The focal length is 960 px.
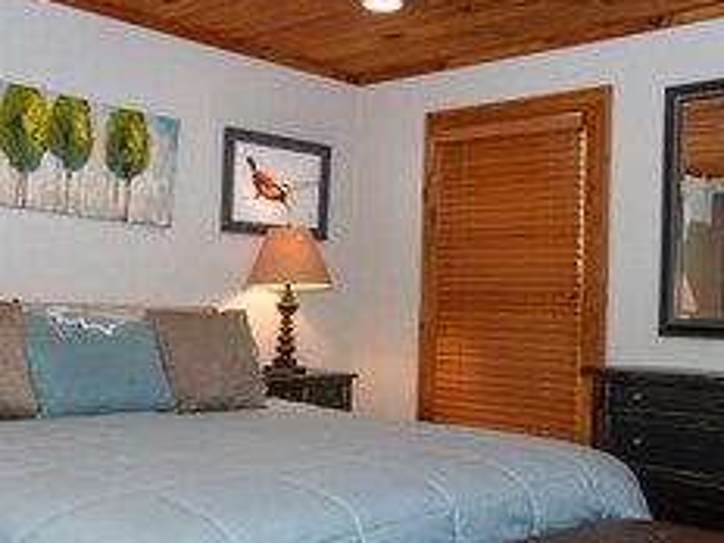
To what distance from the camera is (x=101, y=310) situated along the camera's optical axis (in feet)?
12.4

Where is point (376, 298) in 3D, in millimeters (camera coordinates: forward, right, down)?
(5220, 68, 147)

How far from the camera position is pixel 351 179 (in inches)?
210

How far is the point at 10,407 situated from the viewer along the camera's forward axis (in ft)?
9.43

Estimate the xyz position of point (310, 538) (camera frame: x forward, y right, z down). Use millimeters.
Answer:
(1868, -103, 522)

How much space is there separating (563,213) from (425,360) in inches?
41.4

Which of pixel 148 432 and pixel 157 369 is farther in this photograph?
pixel 157 369

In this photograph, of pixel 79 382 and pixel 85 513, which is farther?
pixel 79 382

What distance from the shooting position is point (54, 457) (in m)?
2.24

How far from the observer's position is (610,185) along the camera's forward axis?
4308mm

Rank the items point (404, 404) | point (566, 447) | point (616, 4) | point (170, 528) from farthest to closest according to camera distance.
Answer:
point (404, 404)
point (616, 4)
point (566, 447)
point (170, 528)

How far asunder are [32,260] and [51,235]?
0.45 ft

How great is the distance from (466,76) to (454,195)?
598 mm

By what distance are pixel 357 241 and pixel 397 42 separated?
1176mm

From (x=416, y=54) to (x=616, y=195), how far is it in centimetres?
126

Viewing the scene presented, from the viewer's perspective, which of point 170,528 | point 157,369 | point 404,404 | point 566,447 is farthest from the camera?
point 404,404

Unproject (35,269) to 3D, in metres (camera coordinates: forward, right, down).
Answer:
(3.86, -1.33, 0.00)

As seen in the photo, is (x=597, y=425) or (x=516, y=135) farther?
(x=516, y=135)

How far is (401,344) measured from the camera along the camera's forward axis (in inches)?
200

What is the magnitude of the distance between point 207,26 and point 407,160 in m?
1.29

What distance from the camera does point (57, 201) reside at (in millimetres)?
3922

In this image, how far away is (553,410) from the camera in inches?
175

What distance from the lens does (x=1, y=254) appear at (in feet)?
12.3
